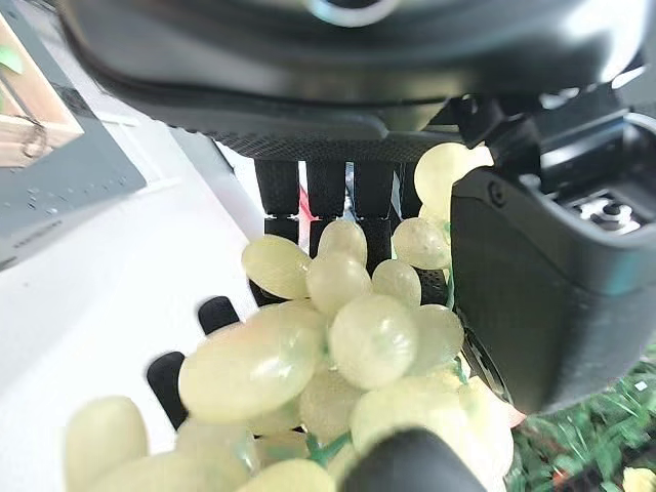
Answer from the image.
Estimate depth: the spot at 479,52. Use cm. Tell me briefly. The depth of the spot at 479,52 is 4.3 cm.
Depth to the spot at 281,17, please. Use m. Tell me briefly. From the viewpoint of this photo, the spot at 281,17 is 0.042 m away.
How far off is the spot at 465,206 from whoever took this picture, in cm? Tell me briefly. Seen from the camera, the spot at 465,206 lies at a depth of 6.7 cm.
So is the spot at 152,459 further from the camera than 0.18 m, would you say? Nope.
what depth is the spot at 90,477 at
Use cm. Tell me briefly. Relative to the camera, the spot at 90,477 sits at a depth of 7.5 cm.
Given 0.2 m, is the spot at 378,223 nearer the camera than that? Yep.
